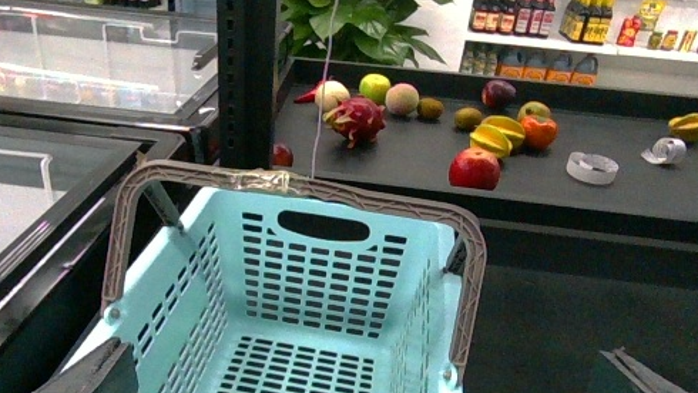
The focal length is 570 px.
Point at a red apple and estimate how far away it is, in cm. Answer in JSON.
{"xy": [475, 167], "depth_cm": 109.4}
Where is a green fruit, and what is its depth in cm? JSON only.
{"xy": [469, 117], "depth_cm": 141.9}
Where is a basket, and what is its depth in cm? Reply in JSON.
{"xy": [298, 326], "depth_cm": 73.2}
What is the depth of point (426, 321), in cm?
54.7
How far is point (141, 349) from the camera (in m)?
0.49
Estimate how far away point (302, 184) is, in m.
0.42
